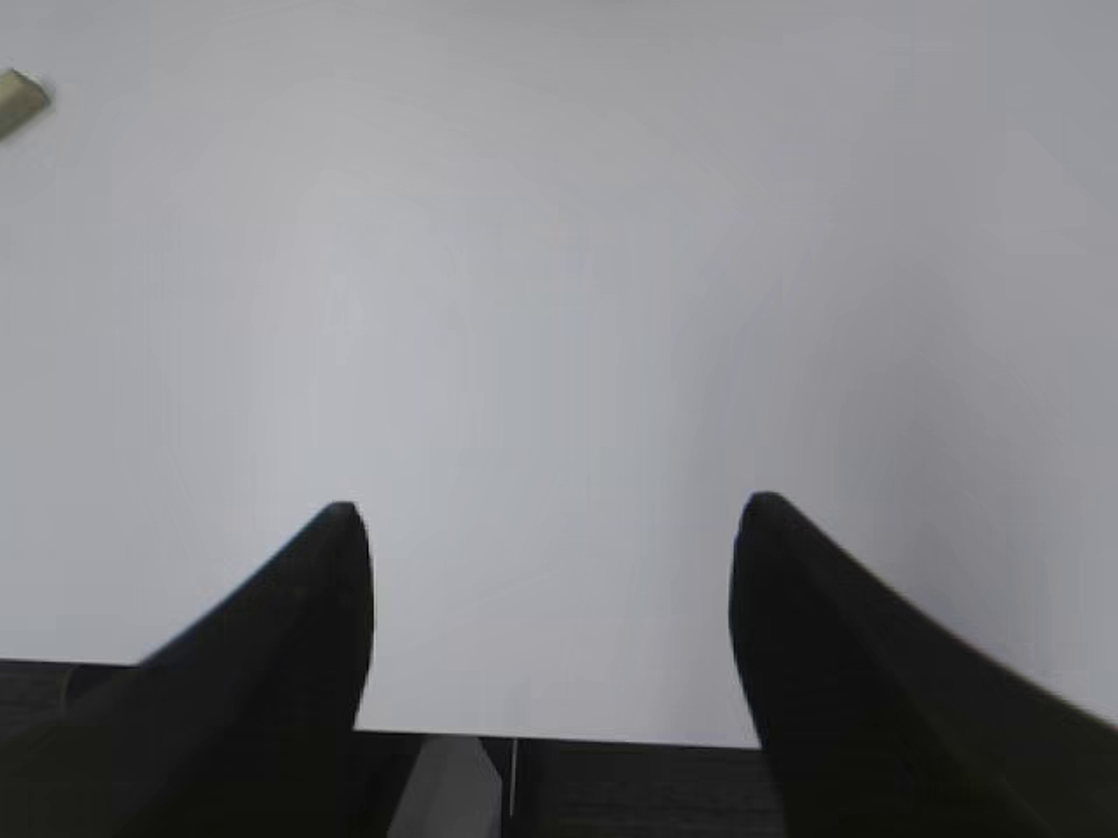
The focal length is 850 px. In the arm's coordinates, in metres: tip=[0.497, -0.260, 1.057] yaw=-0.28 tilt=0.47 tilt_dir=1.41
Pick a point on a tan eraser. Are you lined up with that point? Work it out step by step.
Tan eraser: at (21, 96)
Where the gripper would land: (579, 464)
Gap right in the image ≈ -0.247 m
Gap up in the image ≈ 0.167 m
Image right, in the arm's axes = (cos(yaw), sin(yaw)) = (cos(-0.28), sin(-0.28)) = (0.961, -0.276)
Image up, in the arm's axes = (-sin(yaw), cos(yaw)) = (0.276, 0.961)
Move = gap right × image right + gap up × image up = -0.247 × (0.961, -0.276) + 0.167 × (0.276, 0.961) = (-0.191, 0.229) m
Goal = tip + move = (0.497, -0.260) + (-0.191, 0.229) = (0.306, -0.031) m
Distance to move = √((-0.191)² + 0.229²) = 0.298 m
Lined up (within 0.02 m)? 0.298 ≥ 0.02, so no
